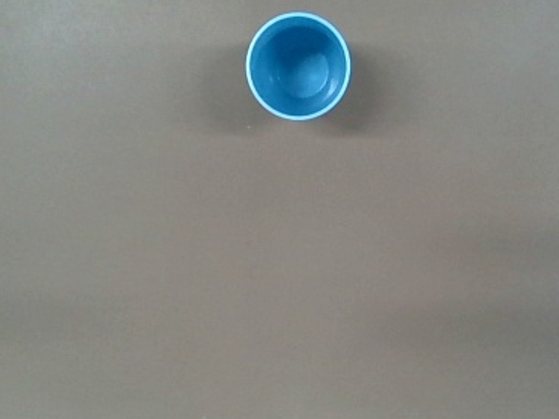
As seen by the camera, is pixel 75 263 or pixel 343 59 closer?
pixel 343 59

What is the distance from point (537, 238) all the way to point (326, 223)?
8.20 inches

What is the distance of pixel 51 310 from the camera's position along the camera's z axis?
0.611 m

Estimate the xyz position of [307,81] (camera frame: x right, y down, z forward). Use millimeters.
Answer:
(26, -118, 542)

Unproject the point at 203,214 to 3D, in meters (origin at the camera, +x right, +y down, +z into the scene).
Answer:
(-0.074, 0.005, 0.578)

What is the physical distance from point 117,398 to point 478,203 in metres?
0.430

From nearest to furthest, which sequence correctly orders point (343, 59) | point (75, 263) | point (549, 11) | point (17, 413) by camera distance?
point (343, 59), point (549, 11), point (75, 263), point (17, 413)

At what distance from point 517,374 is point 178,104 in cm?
44.1

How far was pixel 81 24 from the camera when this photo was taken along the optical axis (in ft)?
1.802

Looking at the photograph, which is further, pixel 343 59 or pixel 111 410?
pixel 111 410

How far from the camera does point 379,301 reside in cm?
58.5

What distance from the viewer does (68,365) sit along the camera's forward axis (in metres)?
0.623

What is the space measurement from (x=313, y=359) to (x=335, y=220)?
152 mm

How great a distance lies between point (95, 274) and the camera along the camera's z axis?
0.600 metres

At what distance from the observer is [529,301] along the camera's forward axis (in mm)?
574

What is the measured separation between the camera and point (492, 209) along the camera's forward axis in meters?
0.558

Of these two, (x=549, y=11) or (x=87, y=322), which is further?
(x=87, y=322)

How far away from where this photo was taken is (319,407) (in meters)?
0.614

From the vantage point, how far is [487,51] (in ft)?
1.735

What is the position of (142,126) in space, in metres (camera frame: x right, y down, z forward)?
(-0.131, -0.078, 0.565)

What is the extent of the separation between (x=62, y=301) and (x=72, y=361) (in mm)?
68

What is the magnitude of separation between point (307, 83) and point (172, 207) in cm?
17.9

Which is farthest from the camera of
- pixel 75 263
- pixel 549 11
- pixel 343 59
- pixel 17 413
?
pixel 17 413
